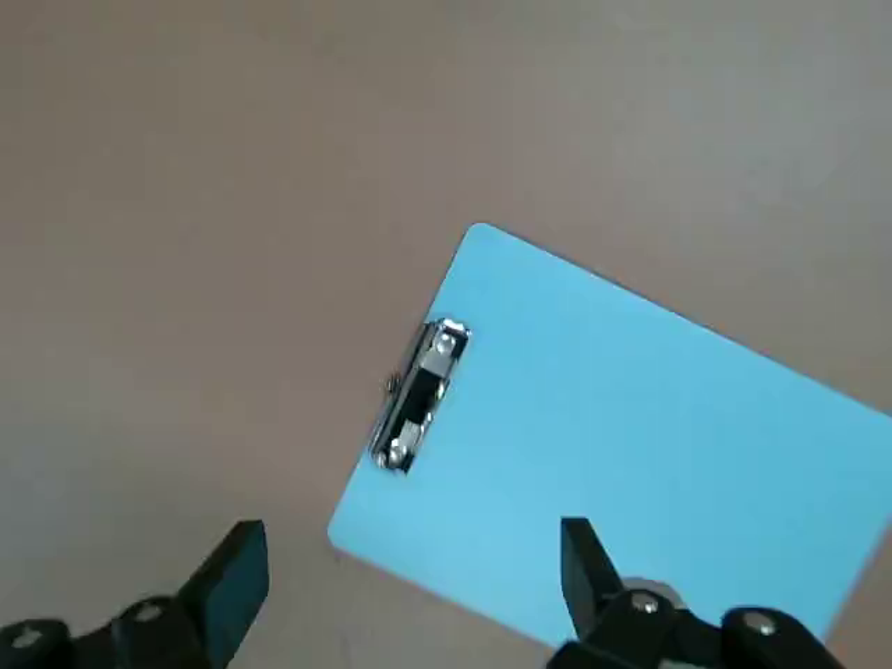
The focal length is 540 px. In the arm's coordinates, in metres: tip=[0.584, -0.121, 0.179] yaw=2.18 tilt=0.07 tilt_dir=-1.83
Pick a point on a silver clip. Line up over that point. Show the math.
Silver clip: at (416, 389)
Spot straight below the gripper: (448, 408)
Gap right in the picture ≈ -0.020 m
Gap up in the picture ≈ 0.012 m
Picture right, in the arm's axes = (cos(yaw), sin(yaw)) = (cos(2.18), sin(2.18)) = (-0.572, 0.820)
Picture up, in the arm's axes = (-sin(yaw), cos(yaw)) = (-0.820, -0.572)
Move = gap right * picture right + gap up * picture up = -0.020 * (-0.572, 0.820) + 0.012 * (-0.820, -0.572) = (0.002, -0.023) m
Target = tip + move = (0.584, -0.121) + (0.002, -0.023) = (0.586, -0.144) m
Length of the move = sqrt(0.002^2 + (-0.023)^2) = 0.023 m
Lined up before moving (within 0.02 m)? 0.023 >= 0.02, so no
